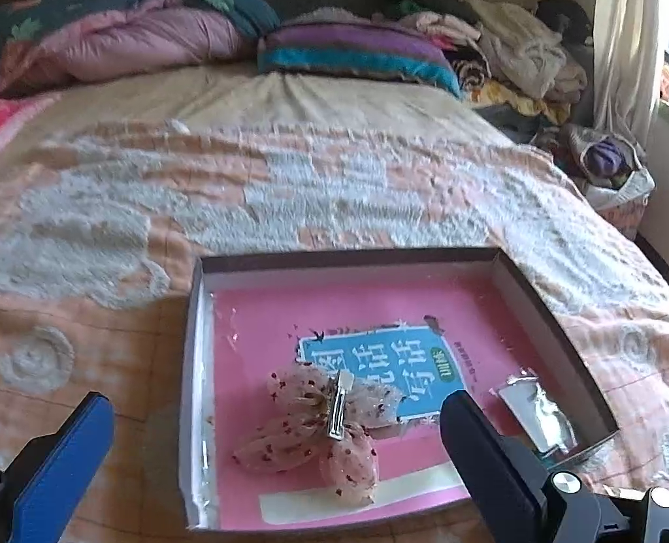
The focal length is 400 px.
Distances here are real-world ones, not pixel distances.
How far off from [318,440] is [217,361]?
10.6 centimetres

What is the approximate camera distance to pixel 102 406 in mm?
92

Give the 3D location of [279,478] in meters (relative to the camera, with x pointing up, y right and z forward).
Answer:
(-0.127, -0.030, 0.223)

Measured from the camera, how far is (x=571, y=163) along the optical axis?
132.8 centimetres

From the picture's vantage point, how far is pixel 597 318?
0.381 meters

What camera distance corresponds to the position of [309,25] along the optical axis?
103.5cm

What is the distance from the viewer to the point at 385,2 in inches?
63.30

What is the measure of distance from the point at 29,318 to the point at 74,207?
7.63 inches

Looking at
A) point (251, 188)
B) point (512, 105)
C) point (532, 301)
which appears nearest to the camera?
point (532, 301)

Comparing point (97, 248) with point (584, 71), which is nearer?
point (97, 248)

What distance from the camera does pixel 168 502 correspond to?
0.645ft

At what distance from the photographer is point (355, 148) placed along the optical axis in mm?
634

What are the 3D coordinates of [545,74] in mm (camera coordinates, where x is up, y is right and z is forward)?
(820, 916, 1382)

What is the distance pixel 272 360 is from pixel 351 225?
0.686 ft

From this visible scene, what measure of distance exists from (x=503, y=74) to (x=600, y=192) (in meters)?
0.633

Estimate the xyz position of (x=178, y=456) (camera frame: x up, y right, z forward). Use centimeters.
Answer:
(-11.8, -9.6, 22.1)

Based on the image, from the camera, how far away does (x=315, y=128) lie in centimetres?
65.4

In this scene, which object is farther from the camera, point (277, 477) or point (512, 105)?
point (512, 105)

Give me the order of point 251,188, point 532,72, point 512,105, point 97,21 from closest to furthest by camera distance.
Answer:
1. point 251,188
2. point 97,21
3. point 532,72
4. point 512,105

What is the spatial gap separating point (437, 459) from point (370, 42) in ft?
3.659

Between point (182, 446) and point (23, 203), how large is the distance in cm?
44.0

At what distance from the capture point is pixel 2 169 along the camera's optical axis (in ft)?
1.634

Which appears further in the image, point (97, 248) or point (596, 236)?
point (596, 236)
